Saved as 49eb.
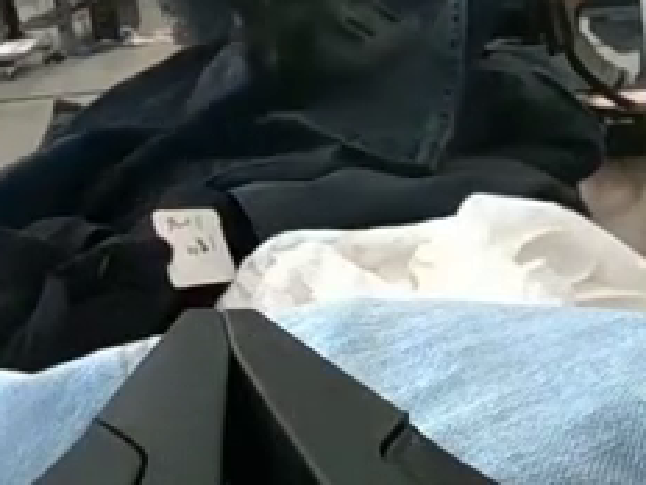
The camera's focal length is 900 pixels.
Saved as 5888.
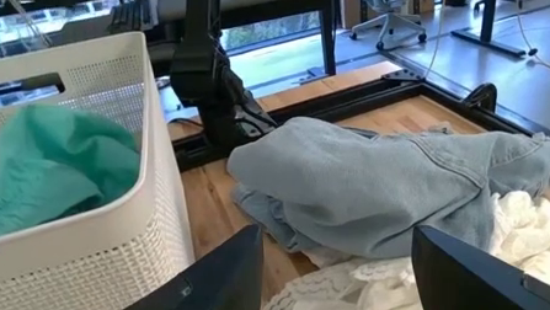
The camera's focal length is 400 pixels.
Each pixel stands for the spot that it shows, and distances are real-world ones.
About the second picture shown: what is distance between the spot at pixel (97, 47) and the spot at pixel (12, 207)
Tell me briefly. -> Roughly 22.1 cm in a straight line.
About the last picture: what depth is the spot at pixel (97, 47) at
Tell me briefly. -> Depth: 48.7 cm.
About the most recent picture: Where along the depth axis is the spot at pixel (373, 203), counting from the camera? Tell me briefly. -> Roughly 31.9 cm.
